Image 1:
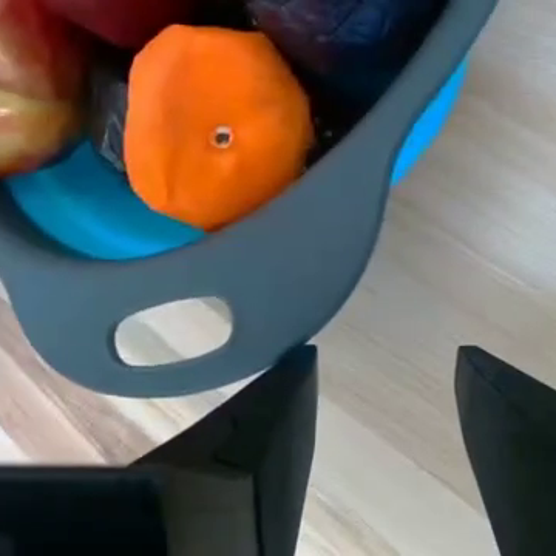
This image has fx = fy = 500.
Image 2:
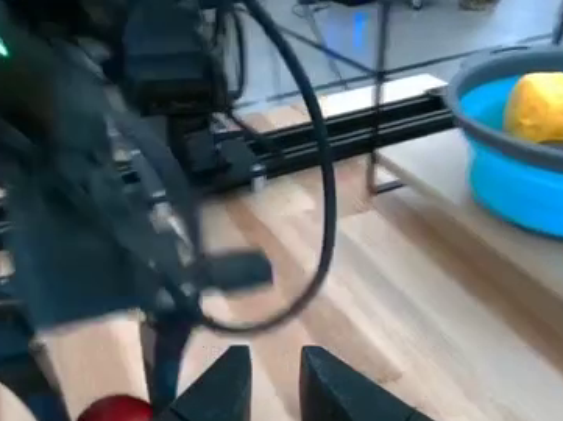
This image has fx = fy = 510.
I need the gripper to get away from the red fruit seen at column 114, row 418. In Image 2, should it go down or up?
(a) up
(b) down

a

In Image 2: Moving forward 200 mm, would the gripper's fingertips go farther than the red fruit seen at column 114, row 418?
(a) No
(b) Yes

b

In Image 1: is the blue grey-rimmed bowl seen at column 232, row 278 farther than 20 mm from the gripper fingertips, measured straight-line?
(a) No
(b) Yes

b

